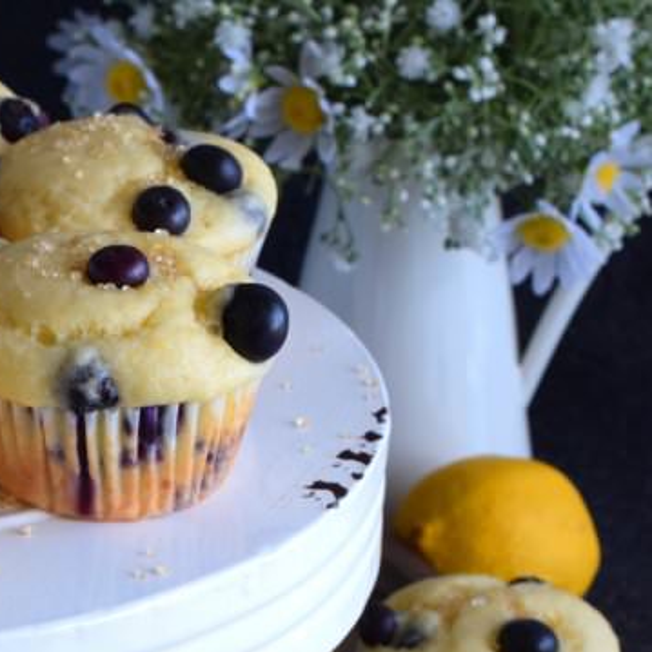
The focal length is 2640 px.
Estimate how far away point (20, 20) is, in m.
0.930
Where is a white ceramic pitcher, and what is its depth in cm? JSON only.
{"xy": [438, 336], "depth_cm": 84.3}
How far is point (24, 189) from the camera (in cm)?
66.5
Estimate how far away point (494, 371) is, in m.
0.856
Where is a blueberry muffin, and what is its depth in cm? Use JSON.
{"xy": [106, 367], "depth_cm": 60.0}
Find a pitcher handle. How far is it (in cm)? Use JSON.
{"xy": [551, 333], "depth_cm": 86.8}
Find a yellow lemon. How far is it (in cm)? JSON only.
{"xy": [502, 522], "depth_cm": 79.8}
